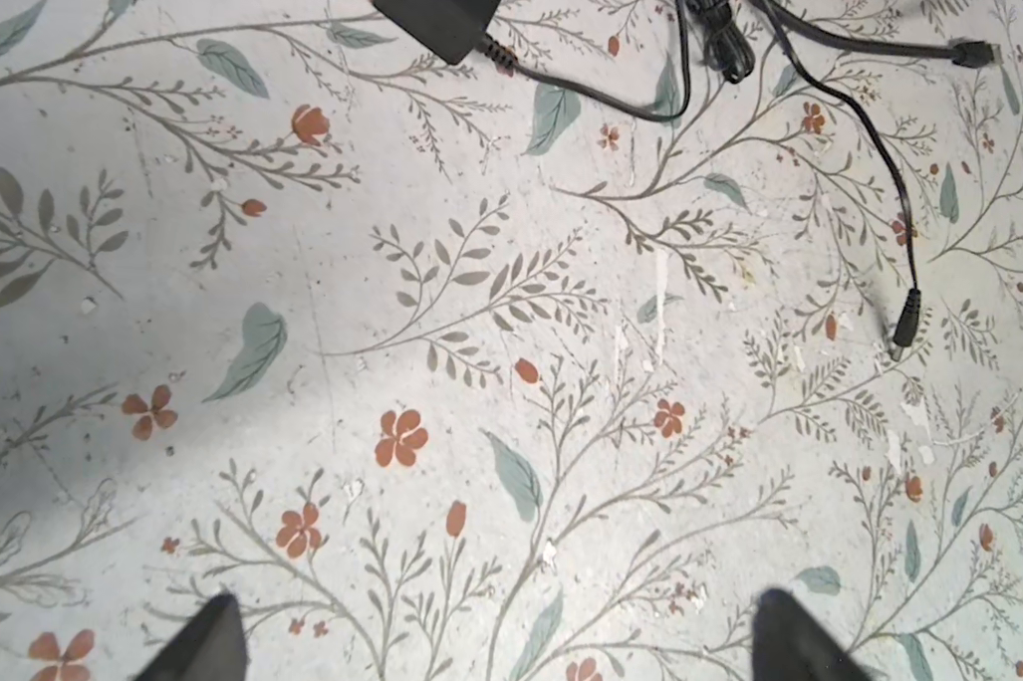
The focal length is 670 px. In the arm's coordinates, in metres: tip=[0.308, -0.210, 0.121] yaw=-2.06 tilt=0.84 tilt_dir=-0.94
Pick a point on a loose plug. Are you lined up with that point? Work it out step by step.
Loose plug: at (903, 328)
Spot straight below the gripper: (322, 543)
Error right in the picture ≈ 0.257 m
Error up in the picture ≈ 0.072 m
Picture right, in the arm's axes = (cos(yaw), sin(yaw)) = (cos(-2.06), sin(-2.06)) = (-0.470, -0.883)
Picture up, in the arm's axes = (-sin(yaw), cos(yaw)) = (0.883, -0.470)
Move = error right × picture right + error up × picture up = 0.257 × (-0.470, -0.883) + 0.072 × (0.883, -0.470) = (-0.057, -0.261) m
New position = tip + move = (0.308, -0.210) + (-0.057, -0.261) = (0.251, -0.471) m
Length of the move = √((-0.057)² + (-0.261)²) = 0.267 m
Lined up (within 0.02 m)? 0.267 ≥ 0.02, so no
